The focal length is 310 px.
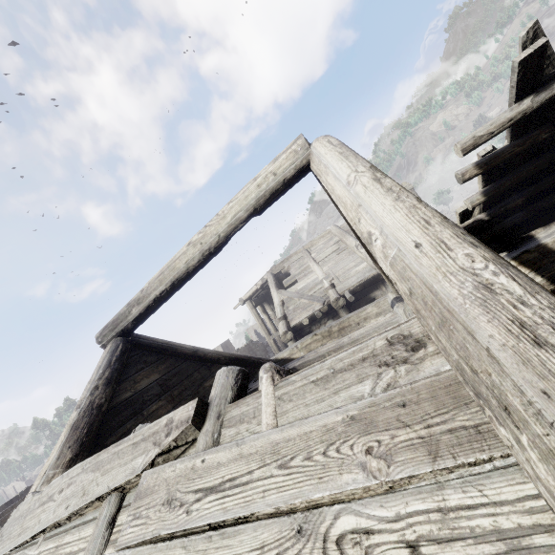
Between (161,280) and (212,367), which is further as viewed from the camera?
(212,367)

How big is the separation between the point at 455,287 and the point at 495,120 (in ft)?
14.4

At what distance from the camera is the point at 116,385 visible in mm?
4810

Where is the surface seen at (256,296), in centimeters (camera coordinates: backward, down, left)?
(-2108, 134, 147)

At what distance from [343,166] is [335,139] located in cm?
103

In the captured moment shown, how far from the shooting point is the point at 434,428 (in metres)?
1.33

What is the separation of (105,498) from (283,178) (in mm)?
3753

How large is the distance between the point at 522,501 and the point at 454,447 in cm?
25

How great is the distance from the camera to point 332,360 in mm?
2017

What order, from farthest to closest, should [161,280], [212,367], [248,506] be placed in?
[212,367] → [161,280] → [248,506]

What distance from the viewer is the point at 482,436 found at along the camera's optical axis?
1207mm

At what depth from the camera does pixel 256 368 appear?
876cm

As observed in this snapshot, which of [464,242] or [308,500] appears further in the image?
[464,242]

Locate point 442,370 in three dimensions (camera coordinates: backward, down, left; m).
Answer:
(-1.53, 0.47, -0.83)

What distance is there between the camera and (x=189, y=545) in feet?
4.66

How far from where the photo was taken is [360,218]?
2.24m

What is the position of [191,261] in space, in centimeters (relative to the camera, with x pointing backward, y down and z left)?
(-475, -25, 134)

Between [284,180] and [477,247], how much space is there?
3.01 m

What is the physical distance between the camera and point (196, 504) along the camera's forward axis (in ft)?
5.26

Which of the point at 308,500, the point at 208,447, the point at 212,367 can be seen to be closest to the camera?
the point at 308,500

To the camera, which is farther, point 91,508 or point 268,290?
point 268,290

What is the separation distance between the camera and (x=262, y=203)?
427cm

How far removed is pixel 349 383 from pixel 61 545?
2502 millimetres
